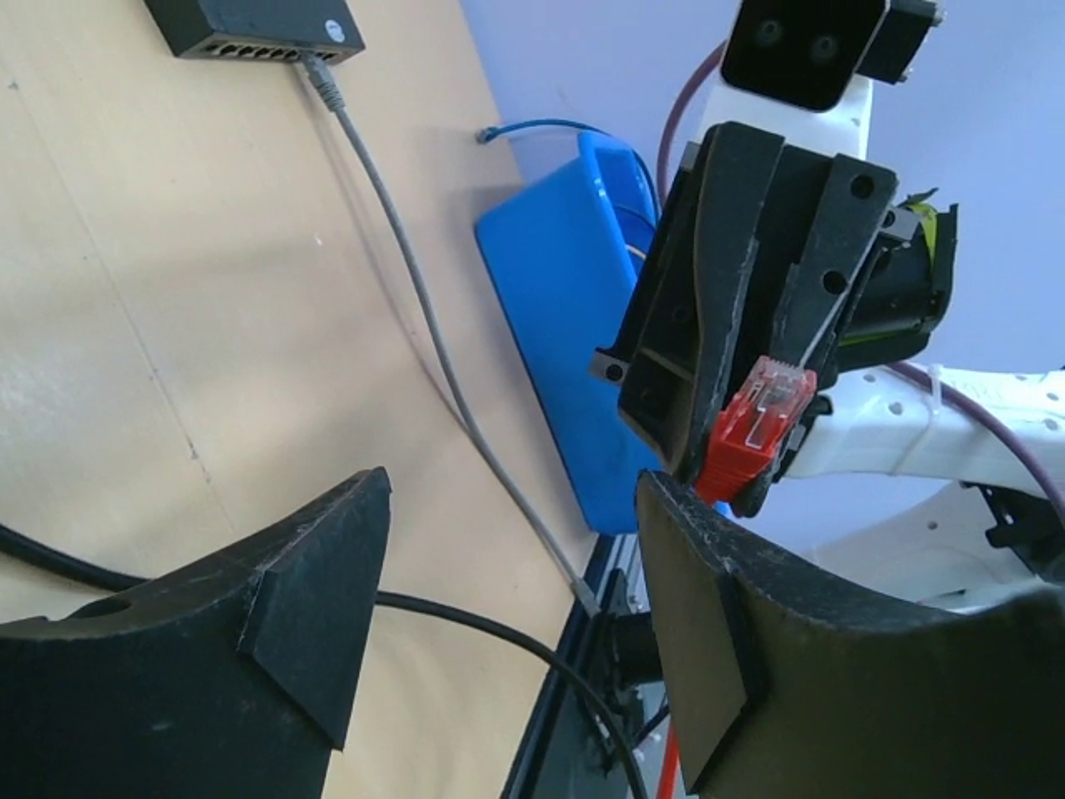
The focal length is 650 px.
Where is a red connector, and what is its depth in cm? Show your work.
Pixel: (771, 400)
Opposite edges: (722, 413), (777, 447)
Apparent size = √((777 − 722)² + (447 − 413)²) = 65 px
Real size ≈ 1.4 cm
Depth = focal length × real size / apparent size = 650 × 1.4 / 65 = 14.0 cm
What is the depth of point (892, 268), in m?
0.273
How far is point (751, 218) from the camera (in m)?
0.197
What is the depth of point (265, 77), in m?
0.356
